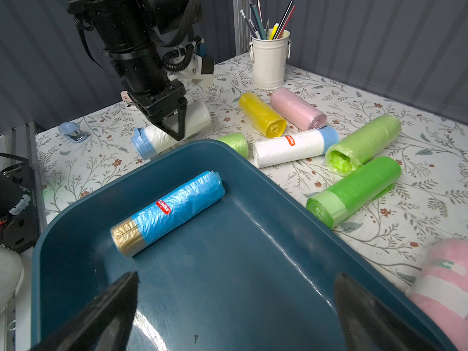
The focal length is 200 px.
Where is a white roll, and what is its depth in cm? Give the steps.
Position in the image: (307, 144)
Edges: (253, 155), (338, 137)
Size in pixels = sqrt((338 - 253)^2 + (155 - 137)^2) = 87 px
Actual size ≈ 15.1 cm
Depth = focal length * actual size / size in pixels = 200 * 15.1 / 87 = 34.7 cm
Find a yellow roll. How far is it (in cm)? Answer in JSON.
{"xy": [268, 122], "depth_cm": 38.7}
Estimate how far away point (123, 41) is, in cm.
23.0
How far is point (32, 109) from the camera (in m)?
0.528
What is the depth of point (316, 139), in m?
0.340
